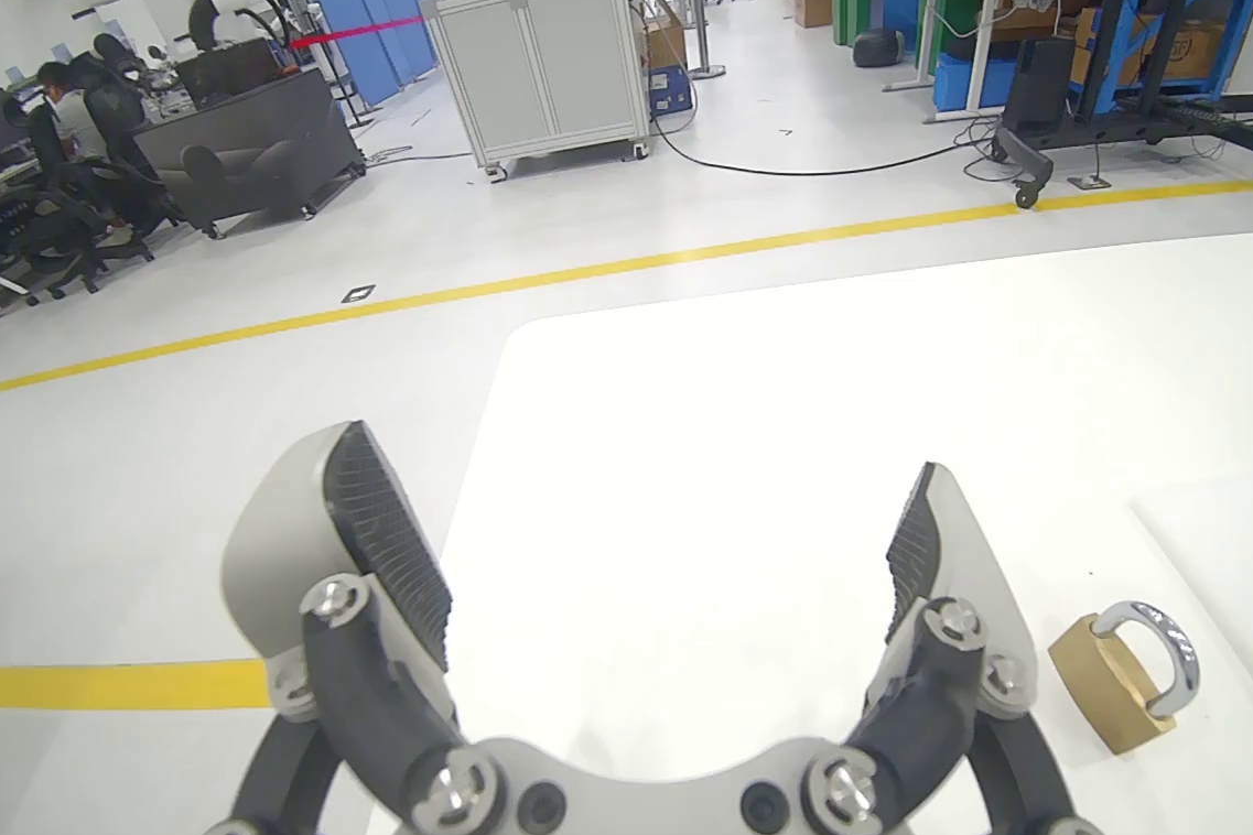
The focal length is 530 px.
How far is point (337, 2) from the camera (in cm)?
512.1
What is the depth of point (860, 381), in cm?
35.5
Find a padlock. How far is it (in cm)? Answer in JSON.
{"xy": [1100, 673], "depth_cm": 19.1}
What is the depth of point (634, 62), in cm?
253.5
